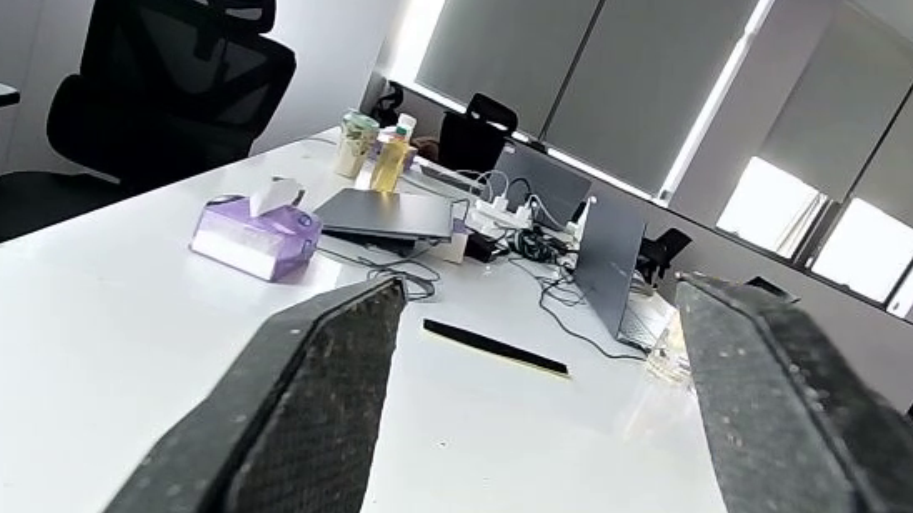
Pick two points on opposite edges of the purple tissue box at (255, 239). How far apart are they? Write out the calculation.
Actual size ≈ 7.0 cm
Edge pixels: (243, 271), (265, 213)
Size in pixels = √((265 - 243)² + (271 - 213)²) = 62 px
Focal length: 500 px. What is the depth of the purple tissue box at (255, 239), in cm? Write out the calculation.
Distance from the camera = focal length × actual size / size in pixels = 500 × 7.0 / 62 = 56.5 cm
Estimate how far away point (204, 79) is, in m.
1.449
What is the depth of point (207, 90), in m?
1.457
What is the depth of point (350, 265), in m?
0.737
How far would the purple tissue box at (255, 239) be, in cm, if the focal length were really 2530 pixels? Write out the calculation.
Distance from the camera = focal length × actual size / size in pixels = 2530 × 7.0 / 62 = 285.6 cm
